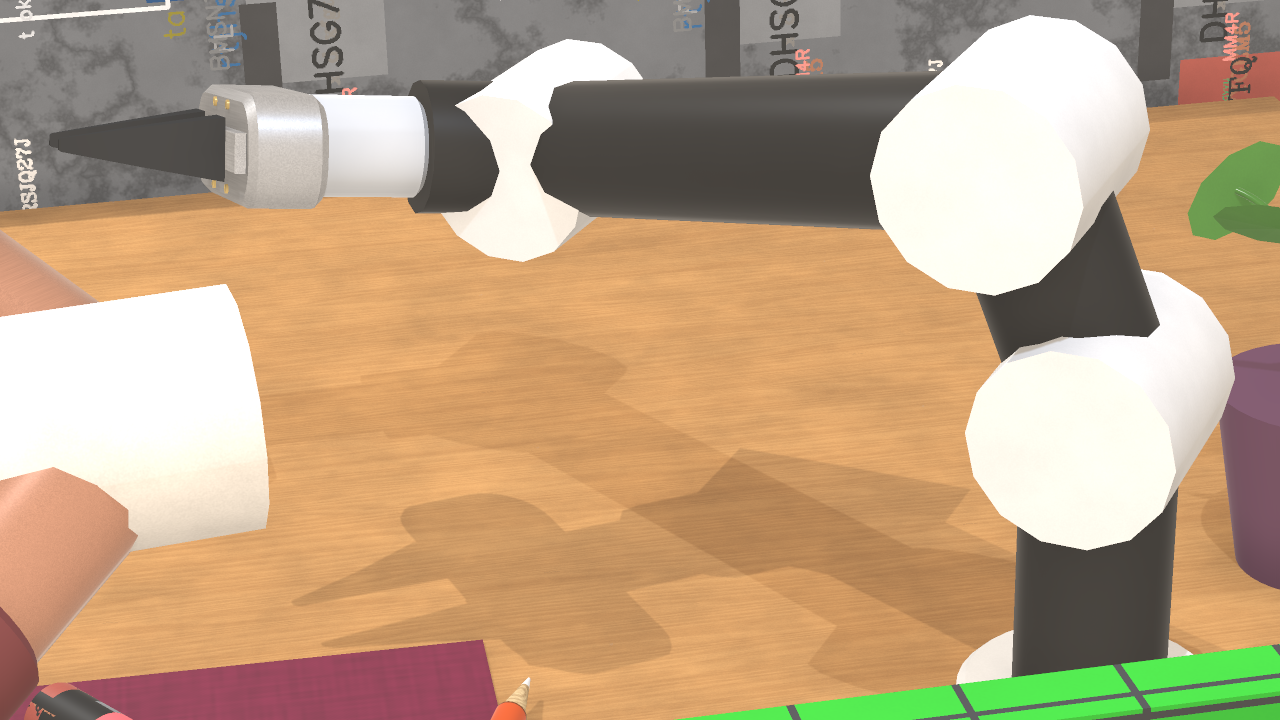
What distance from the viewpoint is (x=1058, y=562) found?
1219mm

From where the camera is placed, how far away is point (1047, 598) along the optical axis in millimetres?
1231

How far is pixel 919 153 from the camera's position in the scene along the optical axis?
45.43 inches

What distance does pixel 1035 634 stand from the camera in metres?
1.243

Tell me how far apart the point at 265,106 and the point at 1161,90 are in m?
0.905

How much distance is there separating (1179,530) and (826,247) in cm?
43.4

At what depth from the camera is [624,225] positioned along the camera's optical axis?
74.48 inches

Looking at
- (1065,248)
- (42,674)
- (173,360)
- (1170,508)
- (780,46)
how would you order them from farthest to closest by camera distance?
(780,46)
(42,674)
(1170,508)
(1065,248)
(173,360)

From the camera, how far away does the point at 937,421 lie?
160.6 cm

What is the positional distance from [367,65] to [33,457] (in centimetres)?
119.1

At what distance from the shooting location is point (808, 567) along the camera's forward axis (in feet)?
4.766

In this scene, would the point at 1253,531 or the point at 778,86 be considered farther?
the point at 1253,531

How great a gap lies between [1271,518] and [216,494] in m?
0.738

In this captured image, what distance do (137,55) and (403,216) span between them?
0.696 ft

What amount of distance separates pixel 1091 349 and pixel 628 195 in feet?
0.992

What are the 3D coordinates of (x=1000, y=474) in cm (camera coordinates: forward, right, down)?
(119.7, 15.3, 4.9)

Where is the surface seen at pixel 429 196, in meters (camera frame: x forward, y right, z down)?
(1.453, -0.109, -0.084)

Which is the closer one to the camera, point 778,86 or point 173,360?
point 173,360

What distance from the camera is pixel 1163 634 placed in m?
1.245

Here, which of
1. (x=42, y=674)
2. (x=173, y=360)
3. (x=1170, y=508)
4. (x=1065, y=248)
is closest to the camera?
(x=173, y=360)

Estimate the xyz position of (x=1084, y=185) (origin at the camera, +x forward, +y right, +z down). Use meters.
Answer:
(1.134, 0.179, -0.070)

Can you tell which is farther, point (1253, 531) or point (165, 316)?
point (1253, 531)

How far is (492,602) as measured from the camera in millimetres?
1427
